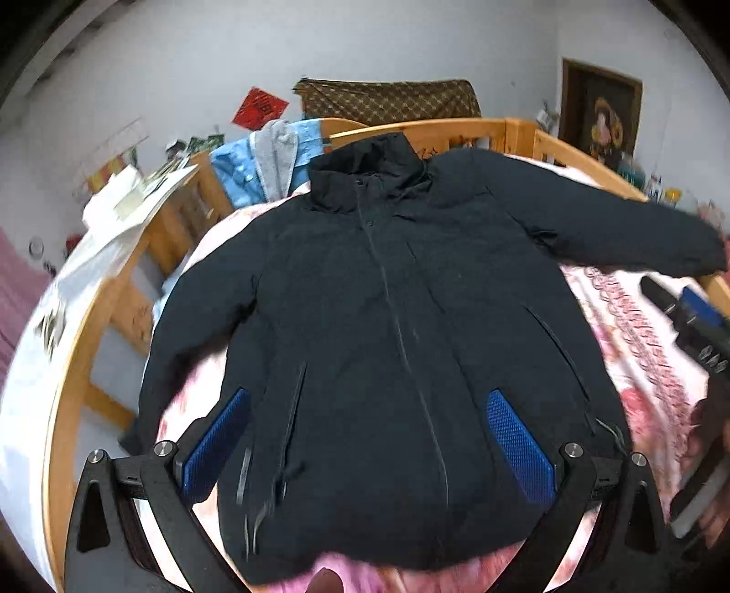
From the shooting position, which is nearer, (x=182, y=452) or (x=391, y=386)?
(x=182, y=452)

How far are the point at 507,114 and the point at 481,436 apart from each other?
2.793 m

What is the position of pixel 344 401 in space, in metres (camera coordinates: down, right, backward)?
(0.102, -0.024, -0.294)

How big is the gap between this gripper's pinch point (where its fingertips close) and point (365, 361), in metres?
0.204

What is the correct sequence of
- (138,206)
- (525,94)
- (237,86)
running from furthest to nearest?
1. (525,94)
2. (237,86)
3. (138,206)

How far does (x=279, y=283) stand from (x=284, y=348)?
0.395 feet

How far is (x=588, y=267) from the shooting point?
37.7 centimetres

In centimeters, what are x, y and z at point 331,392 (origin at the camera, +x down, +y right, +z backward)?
(9.7, -4.0, -30.6)

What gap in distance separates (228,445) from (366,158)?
57.1 cm

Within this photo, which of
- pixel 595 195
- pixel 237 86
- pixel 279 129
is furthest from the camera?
pixel 237 86

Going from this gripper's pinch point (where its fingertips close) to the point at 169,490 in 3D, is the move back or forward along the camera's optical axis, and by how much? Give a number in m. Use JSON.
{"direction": "back", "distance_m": 0.082}

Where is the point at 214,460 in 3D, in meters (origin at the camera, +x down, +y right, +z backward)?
(0.052, -0.052, -0.075)

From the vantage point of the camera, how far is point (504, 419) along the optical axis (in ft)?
0.298

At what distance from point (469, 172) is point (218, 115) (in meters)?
2.022

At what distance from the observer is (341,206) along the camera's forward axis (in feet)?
1.757

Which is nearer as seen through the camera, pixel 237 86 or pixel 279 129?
pixel 279 129

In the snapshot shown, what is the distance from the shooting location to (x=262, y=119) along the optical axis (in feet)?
5.388

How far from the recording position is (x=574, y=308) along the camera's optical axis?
1.077 feet

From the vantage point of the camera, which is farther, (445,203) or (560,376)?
(445,203)

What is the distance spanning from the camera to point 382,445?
0.246m

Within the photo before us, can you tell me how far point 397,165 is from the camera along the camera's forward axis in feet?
1.703

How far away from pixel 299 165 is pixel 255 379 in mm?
861

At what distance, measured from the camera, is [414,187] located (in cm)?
51.1

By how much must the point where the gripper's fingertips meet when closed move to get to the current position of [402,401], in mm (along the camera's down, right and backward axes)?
(63, 37, -149)

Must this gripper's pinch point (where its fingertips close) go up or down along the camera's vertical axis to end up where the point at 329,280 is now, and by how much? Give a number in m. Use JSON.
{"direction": "up", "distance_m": 0.075}

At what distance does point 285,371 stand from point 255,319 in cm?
11.9

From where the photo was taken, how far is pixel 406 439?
0.247 m
